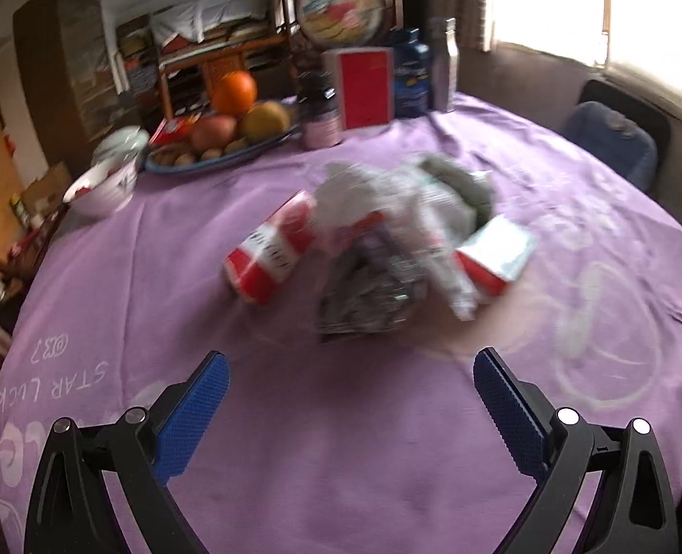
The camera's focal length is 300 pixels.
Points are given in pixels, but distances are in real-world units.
Tell me the distance between the spot at (293,415) and the spot at (387,502). Tell me briefly.
=> About 7.6 cm apart.
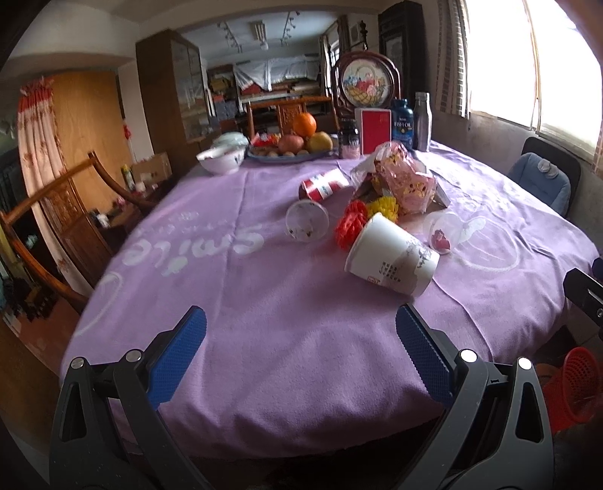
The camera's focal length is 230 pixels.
Tell me the distance between the spot at (400,278) and the spot at (271,49). Tell me briefly.
=> About 483.1 cm apart.
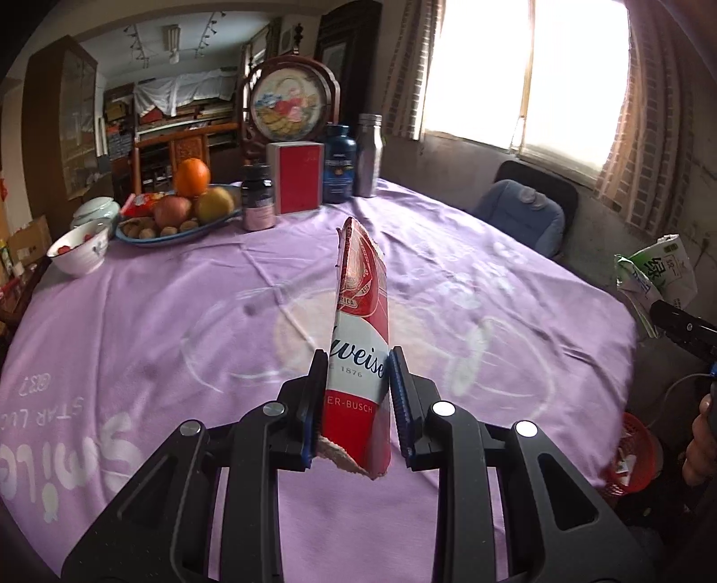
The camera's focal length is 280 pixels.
Tell me the distance between the spot at (156,422) and the spot at (564,200). Tell me briefly.
=> About 131.5 cm apart.
